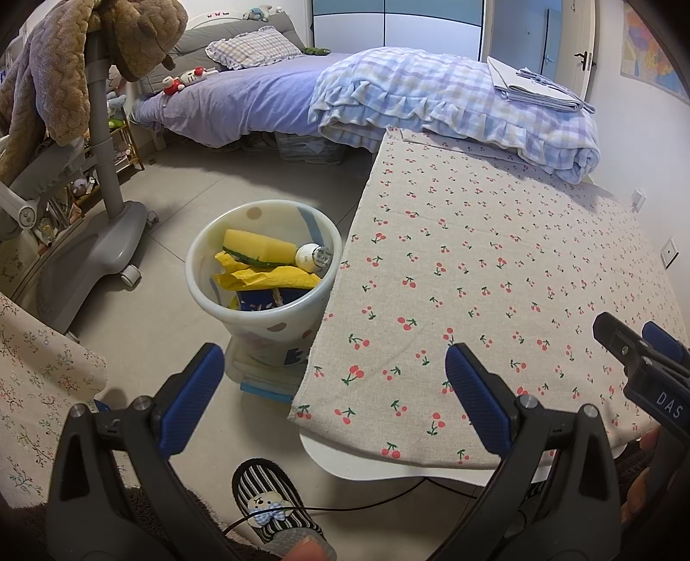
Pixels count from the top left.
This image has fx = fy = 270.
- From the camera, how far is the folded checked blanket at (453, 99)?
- 425 mm
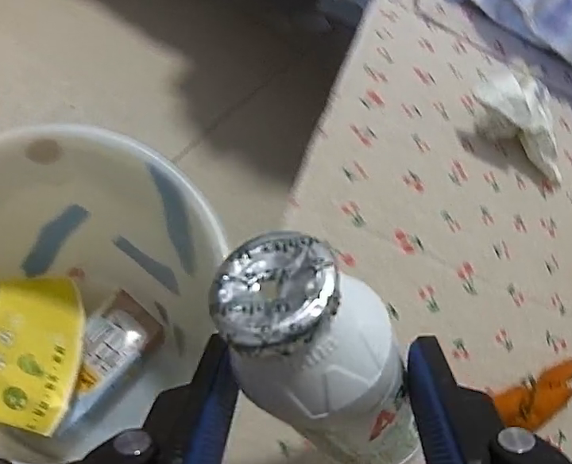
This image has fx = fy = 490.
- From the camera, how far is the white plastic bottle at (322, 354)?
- 89 mm
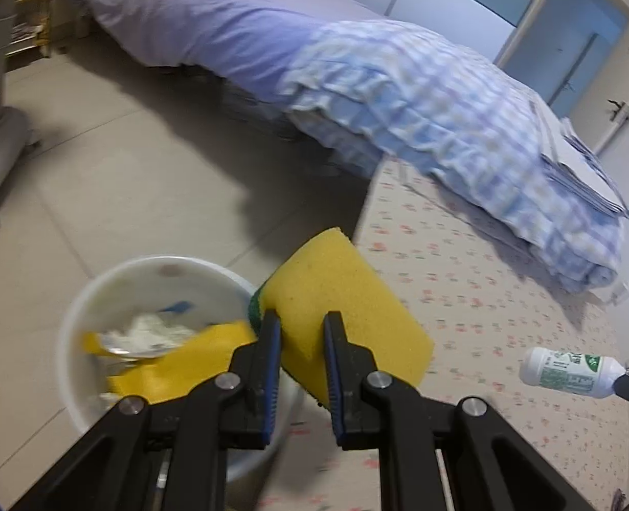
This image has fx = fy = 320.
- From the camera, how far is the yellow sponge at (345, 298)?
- 141 mm
